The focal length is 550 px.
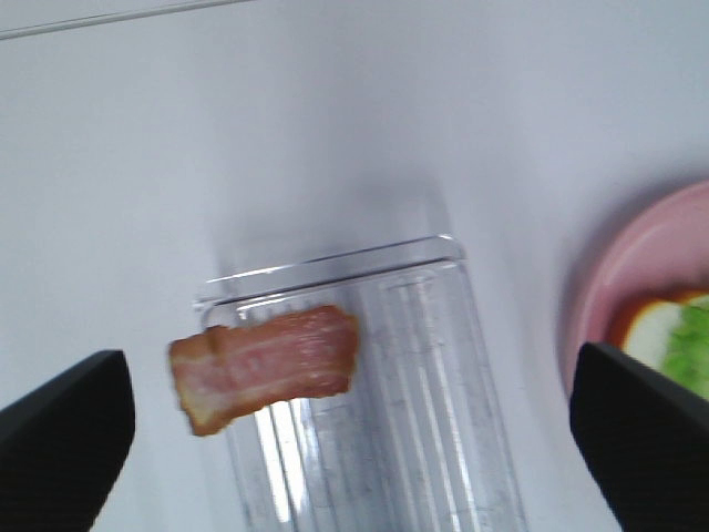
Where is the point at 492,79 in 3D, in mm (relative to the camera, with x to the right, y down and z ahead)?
(82, -95, 322)

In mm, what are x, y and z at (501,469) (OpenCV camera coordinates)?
(85, 130, 315)

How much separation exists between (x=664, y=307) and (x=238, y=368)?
8.97 inches

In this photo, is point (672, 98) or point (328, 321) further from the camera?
point (672, 98)

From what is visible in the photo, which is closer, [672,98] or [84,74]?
[84,74]

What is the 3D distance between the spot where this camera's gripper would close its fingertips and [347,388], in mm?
193

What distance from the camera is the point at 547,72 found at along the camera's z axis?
12.74 inches

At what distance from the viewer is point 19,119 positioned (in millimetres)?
304

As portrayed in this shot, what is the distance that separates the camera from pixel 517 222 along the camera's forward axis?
0.320m

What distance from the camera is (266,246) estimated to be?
311 millimetres

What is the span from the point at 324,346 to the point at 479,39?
19.9 centimetres

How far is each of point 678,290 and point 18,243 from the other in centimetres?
37.2

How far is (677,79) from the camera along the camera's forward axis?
12.91 inches

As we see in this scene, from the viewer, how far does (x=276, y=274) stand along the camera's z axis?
0.311 metres

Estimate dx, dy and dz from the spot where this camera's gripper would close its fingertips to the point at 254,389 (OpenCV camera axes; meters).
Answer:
(-0.051, 0.046, 0.167)

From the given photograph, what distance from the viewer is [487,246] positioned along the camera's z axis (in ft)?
1.046

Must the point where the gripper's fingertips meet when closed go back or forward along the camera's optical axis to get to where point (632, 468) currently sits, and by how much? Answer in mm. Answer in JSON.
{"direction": "back", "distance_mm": 21}

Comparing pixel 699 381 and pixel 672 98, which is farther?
pixel 672 98

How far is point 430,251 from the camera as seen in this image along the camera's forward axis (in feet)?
1.037

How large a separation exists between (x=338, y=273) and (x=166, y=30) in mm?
168

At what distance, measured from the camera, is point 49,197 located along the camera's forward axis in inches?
11.97

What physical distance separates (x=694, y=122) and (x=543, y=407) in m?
0.191

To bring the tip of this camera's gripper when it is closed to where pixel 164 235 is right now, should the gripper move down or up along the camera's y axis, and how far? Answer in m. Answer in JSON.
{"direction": "up", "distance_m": 0.035}

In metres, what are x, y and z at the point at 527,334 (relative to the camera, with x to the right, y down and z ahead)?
(0.102, 0.054, 0.319)

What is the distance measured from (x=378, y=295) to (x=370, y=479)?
104 millimetres
